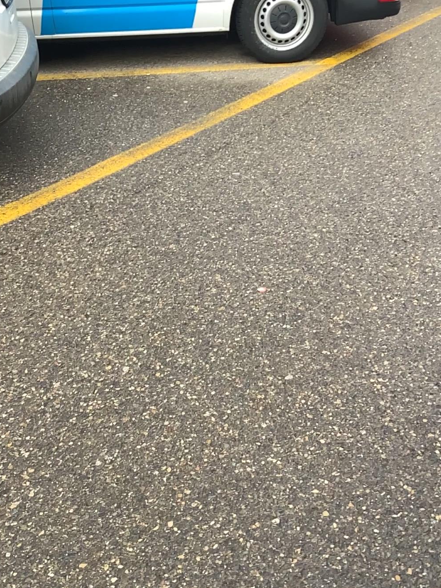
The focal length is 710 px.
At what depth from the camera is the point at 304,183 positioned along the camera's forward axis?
3.44m

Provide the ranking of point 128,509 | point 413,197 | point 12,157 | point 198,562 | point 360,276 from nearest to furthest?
1. point 198,562
2. point 128,509
3. point 360,276
4. point 413,197
5. point 12,157

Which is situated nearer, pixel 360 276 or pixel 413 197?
pixel 360 276

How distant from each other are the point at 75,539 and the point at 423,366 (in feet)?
3.91

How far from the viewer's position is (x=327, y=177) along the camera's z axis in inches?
138

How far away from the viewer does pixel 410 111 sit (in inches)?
168

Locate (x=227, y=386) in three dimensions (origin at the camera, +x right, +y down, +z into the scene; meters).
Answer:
(0.02, 0.29, 2.22)

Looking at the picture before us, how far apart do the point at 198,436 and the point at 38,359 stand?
639 millimetres

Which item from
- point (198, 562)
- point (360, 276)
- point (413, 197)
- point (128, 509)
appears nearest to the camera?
point (198, 562)

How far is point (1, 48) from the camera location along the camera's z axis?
311cm

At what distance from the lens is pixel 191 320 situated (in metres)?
2.52

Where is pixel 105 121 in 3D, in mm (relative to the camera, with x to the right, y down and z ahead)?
(-696, -1041, 4191)

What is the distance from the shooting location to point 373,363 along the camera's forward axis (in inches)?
91.0

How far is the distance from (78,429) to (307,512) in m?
0.70

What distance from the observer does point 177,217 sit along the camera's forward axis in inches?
125

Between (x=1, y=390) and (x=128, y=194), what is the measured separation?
4.62ft

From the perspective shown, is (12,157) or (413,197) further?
(12,157)

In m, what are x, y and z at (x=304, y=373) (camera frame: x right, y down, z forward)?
(0.27, 0.25, 2.27)

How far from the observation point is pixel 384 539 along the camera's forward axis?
1.75 m

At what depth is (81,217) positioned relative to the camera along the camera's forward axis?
10.5ft

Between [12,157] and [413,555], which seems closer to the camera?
[413,555]

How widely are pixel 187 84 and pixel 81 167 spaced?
146cm

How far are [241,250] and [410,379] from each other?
3.18 ft
